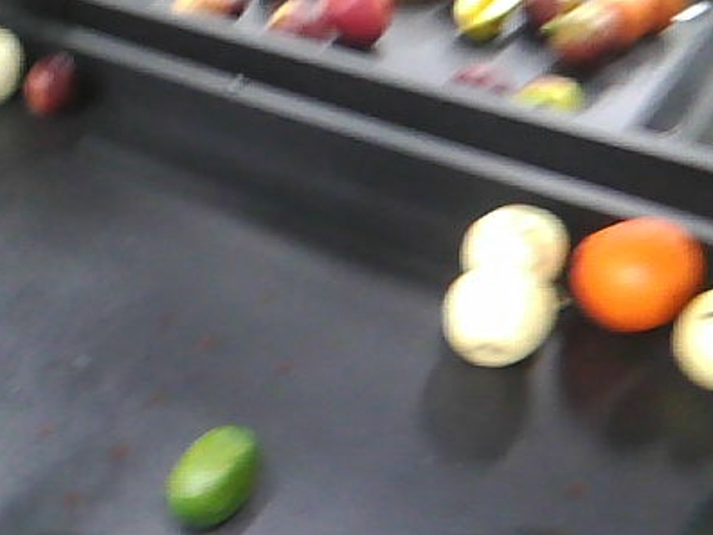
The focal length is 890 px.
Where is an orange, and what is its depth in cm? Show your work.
Position in the image: (636, 271)
Edge pixels: (621, 222), (655, 326)
Size in the image = sqrt((655 - 621)^2 + (326 - 222)^2) = 109 px
Real size ≈ 9.1 cm
Depth = focal length * real size / size in the image = 890 * 9.1 / 109 = 74.3 cm
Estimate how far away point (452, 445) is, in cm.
67.4
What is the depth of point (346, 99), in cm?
100.9
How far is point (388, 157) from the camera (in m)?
0.889
